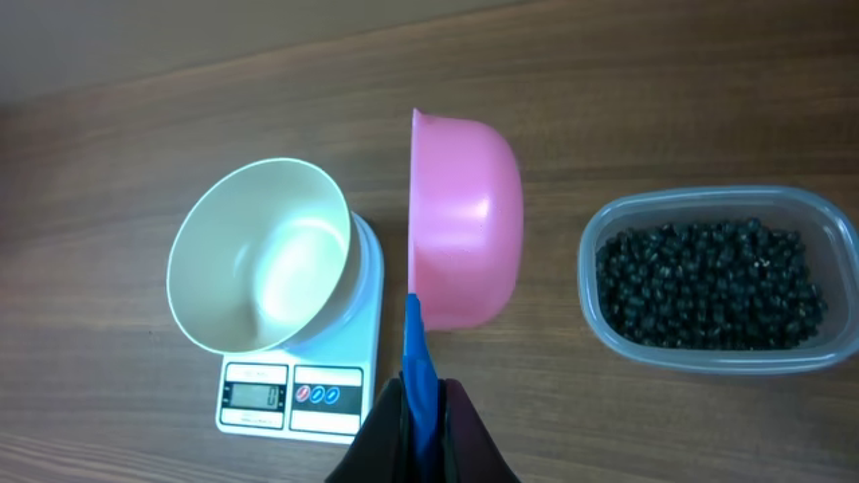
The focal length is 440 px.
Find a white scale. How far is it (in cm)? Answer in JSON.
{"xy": [297, 389], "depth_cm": 38.2}
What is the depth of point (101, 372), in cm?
47.4
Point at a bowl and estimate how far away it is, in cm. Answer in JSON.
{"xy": [788, 208], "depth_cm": 28.4}
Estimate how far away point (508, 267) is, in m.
0.115
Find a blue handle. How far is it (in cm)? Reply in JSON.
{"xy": [419, 370], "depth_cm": 8.1}
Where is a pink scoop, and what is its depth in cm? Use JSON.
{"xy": [466, 183], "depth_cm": 11.1}
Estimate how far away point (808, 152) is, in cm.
35.5
